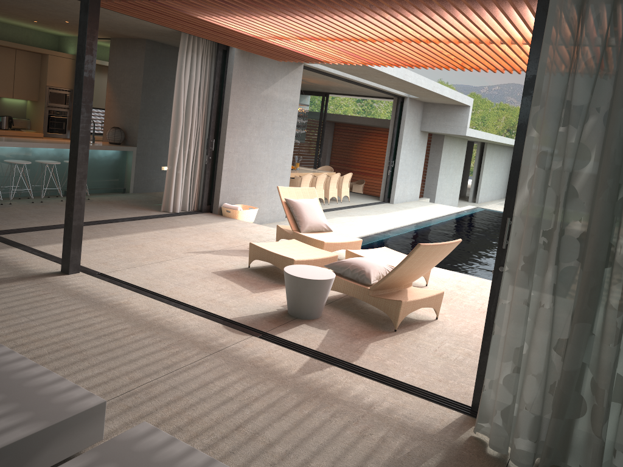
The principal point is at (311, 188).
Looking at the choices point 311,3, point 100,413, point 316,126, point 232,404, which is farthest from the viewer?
point 316,126

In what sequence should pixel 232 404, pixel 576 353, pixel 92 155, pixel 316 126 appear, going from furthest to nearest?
1. pixel 316 126
2. pixel 92 155
3. pixel 232 404
4. pixel 576 353

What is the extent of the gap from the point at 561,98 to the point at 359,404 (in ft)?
7.03

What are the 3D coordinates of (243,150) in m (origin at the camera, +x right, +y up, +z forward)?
(-1.23, 0.68, 9.69)

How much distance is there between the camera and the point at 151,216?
839 centimetres

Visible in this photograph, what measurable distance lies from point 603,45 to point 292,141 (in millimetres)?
8577

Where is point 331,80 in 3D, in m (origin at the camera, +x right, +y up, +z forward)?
(0.53, 2.78, 13.88)

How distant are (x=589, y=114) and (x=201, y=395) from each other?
8.85 feet

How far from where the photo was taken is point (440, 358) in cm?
428

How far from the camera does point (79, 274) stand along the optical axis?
17.0 ft

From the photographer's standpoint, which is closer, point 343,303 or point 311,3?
point 311,3

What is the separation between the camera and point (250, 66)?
9.50 meters

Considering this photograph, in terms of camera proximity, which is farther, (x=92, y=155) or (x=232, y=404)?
(x=92, y=155)

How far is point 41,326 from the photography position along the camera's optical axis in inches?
154

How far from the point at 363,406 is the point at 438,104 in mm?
14858

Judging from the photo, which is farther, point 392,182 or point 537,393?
point 392,182

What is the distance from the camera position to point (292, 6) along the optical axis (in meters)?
5.05

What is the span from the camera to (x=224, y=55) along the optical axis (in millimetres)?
9200

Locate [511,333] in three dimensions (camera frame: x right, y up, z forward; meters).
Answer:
(1.09, -0.79, 2.93)

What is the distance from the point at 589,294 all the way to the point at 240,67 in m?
7.51

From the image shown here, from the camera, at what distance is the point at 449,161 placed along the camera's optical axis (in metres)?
20.9

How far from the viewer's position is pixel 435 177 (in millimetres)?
20060

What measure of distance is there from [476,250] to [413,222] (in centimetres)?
267
